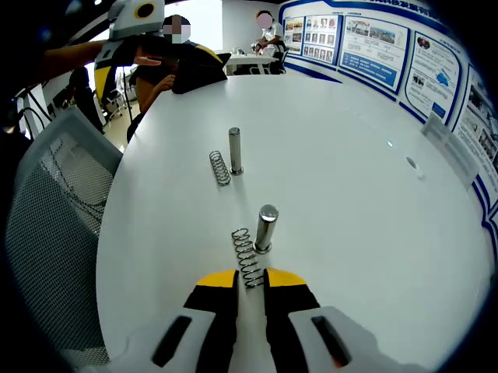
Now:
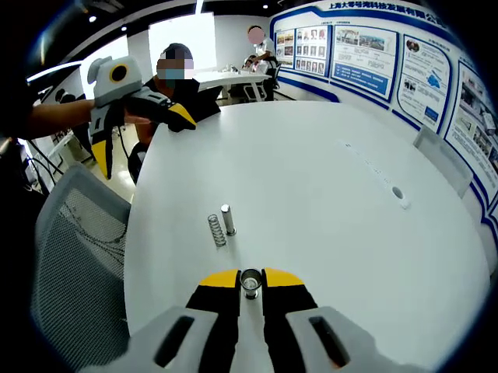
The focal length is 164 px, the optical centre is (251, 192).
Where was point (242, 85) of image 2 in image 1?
[248, 67]
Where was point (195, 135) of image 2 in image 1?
[200, 97]
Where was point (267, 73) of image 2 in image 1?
[274, 56]
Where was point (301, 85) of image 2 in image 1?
[308, 72]
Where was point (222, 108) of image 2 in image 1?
[228, 77]
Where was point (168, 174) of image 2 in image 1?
[168, 125]
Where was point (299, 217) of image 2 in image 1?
[316, 164]
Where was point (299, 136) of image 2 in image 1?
[310, 101]
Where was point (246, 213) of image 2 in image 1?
[255, 155]
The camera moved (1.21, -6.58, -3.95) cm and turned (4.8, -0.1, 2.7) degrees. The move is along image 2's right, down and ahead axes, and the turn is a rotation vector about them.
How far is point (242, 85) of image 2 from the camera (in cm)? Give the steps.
In image 1: (248, 67)
Lens distortion: too large to triangulate
Depth ≈ 202.9 cm
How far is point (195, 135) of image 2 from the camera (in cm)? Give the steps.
In image 1: (200, 97)
Lens distortion: too large to triangulate
Depth ≈ 47.5 cm
